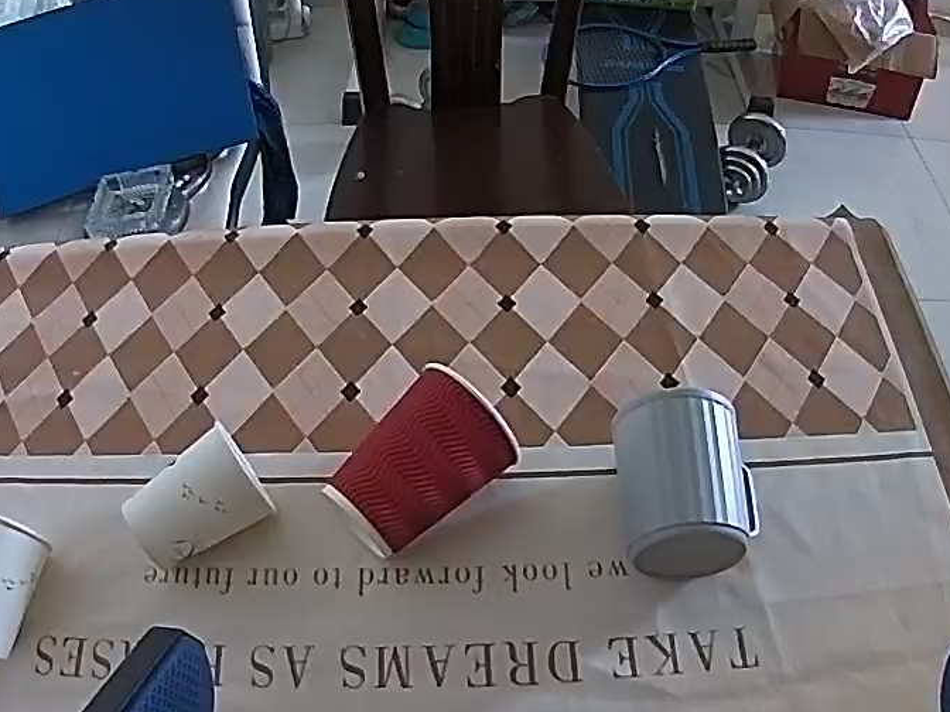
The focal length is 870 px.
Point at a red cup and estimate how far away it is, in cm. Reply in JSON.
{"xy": [438, 442], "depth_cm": 55.6}
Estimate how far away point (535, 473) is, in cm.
63.3
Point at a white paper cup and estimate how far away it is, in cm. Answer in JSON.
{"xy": [211, 495], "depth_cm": 53.5}
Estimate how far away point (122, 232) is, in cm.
113.4
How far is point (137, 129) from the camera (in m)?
1.199
